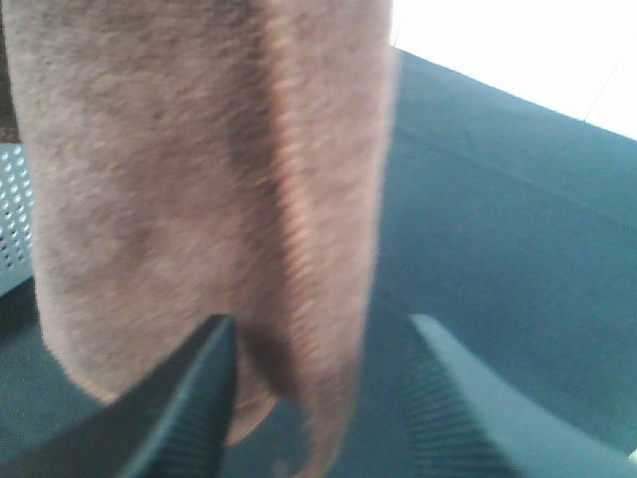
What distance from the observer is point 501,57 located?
92.6cm

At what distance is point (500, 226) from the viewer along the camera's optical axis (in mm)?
637

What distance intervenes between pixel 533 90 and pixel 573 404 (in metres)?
0.639

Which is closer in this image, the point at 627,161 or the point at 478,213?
the point at 478,213

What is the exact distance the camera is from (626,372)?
50.1 cm

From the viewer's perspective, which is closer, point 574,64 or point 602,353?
point 602,353

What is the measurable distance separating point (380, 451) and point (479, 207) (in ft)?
1.211

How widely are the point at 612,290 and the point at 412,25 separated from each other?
0.630 m

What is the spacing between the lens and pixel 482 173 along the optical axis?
719 mm

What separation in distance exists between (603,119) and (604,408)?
60.1 centimetres

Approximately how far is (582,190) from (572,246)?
14.4cm

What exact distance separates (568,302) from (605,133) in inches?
18.59

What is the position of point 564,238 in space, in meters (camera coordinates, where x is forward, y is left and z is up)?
(0.646, -0.317, -0.021)

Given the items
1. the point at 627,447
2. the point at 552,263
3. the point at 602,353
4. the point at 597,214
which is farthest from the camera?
the point at 597,214

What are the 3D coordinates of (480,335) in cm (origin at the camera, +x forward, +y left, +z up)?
(49.9, -16.1, -11.3)

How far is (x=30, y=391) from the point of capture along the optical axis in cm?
37.4

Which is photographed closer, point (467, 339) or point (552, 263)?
point (467, 339)

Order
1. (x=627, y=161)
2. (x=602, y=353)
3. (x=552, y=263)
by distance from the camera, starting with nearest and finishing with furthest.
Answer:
(x=602, y=353) → (x=552, y=263) → (x=627, y=161)

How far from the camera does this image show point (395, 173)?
2.218 feet

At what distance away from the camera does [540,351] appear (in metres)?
0.501

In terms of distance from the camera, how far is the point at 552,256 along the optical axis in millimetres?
614

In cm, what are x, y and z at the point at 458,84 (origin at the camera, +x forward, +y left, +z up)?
(92.6, -25.8, 25.5)

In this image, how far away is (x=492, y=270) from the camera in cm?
57.4
